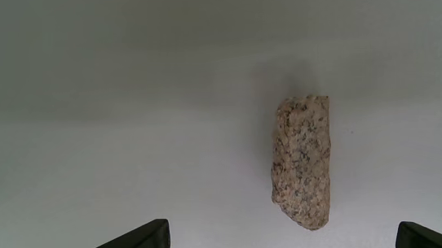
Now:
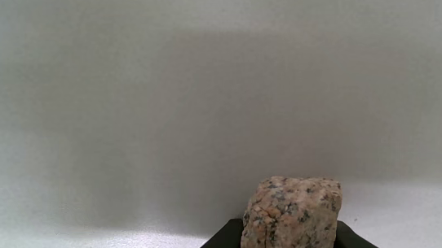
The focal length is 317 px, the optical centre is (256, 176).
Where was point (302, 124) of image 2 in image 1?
[302, 70]
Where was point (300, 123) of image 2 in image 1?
[300, 70]
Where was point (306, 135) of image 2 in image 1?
[305, 77]
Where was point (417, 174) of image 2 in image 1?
[389, 91]
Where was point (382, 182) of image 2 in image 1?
[365, 101]
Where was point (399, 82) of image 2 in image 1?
[362, 30]
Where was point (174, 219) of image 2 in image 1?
[230, 148]
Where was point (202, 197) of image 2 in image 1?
[245, 131]
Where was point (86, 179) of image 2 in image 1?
[174, 129]
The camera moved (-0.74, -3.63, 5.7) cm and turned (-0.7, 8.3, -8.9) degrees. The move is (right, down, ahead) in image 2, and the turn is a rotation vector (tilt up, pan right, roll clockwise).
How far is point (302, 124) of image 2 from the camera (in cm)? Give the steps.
Match in image 1: (302, 70)
Lens distortion: small
Without the rotation = (302, 70) rotated by (0.7, -8.3, 8.9) degrees = (272, 72)
Shift in y = 72 − 124 = -52 px
Pixels from centre = 72 − 176 = -104 px
Depth = (focal length × move down − pixels from centre × move ahead) / shift = (317 × (-3.63) − (-104) × 5.7) / (-52) = (-1150.71 − (-592.8)) / (-52) = -557.91 / (-52) = 10.7 cm
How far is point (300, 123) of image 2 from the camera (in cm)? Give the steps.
Match in image 1: (300, 70)
Lens distortion: small
Without the rotation = (300, 70) rotated by (0.7, -8.3, 8.9) degrees = (270, 72)
Shift in y = 72 − 123 = -51 px
Pixels from centre = 72 − 176 = -104 px
Depth = (focal length × move down − pixels from centre × move ahead) / shift = (317 × (-3.63) − (-104) × 5.7) / (-51) = (-1150.71 − (-592.8)) / (-51) = -557.91 / (-51) = 10.9 cm
